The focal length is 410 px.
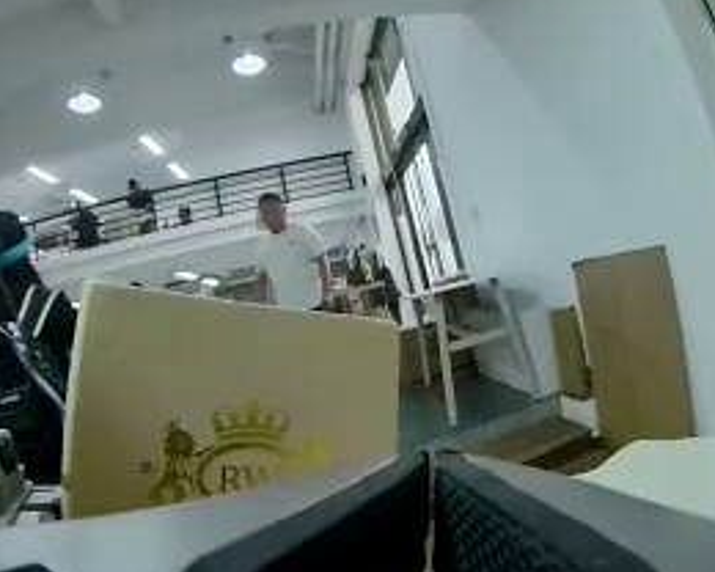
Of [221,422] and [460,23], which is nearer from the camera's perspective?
[221,422]

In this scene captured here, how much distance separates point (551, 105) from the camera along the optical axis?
67.72 inches

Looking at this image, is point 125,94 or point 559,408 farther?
point 125,94

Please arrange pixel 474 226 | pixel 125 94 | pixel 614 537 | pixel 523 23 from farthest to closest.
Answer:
pixel 125 94 > pixel 474 226 > pixel 523 23 > pixel 614 537

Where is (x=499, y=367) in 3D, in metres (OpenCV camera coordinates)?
(0.940, 0.562, 2.675)

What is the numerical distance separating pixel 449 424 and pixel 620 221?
1331mm

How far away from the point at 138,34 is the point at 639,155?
2383 millimetres

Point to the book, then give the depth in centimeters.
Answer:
(229, 408), 19.9 centimeters

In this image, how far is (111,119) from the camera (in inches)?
204.80

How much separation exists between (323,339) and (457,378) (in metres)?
3.007

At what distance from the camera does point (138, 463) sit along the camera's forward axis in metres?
0.180

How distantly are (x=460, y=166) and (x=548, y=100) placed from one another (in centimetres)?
119.7

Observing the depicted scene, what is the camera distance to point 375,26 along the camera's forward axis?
15.593ft

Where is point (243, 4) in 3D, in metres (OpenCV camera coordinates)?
(-0.639, -1.427, 1.881)

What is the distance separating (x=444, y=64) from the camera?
2.761 metres

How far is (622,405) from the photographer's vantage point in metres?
1.628

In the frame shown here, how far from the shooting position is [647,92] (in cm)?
114.5

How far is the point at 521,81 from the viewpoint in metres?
1.905
